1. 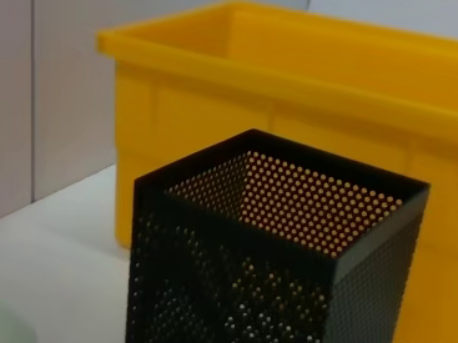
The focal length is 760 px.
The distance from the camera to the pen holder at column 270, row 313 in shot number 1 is 8.7 inches.
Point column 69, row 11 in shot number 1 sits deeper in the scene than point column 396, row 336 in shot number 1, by 3.3 inches.
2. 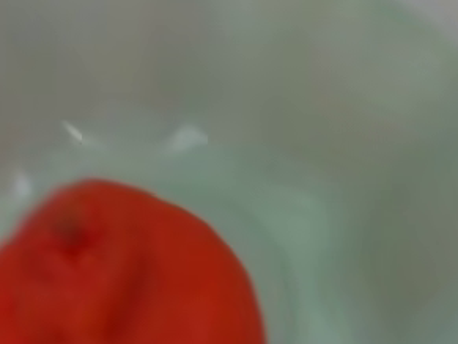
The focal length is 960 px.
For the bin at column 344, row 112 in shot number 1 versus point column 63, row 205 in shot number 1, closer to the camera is the bin at column 344, row 112 in shot number 1.
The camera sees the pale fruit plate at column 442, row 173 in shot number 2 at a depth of 10.1 inches.
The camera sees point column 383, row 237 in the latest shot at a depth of 10.9 inches.
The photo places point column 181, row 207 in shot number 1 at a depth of 8.9 inches.
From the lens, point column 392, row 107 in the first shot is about 12.0 inches away.
